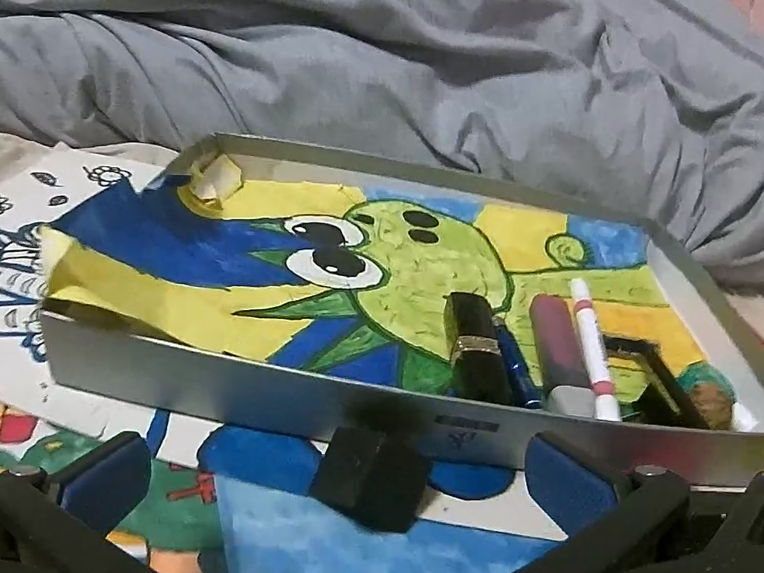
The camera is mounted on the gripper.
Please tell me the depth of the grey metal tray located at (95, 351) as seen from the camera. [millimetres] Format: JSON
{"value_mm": 207}
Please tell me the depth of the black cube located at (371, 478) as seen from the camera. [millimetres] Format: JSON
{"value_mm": 187}
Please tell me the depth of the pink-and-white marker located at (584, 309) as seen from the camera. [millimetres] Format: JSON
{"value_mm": 312}
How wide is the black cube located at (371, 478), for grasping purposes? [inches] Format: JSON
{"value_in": 1.5}
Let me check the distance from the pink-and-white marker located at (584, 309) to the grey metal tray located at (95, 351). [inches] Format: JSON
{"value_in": 10.1}
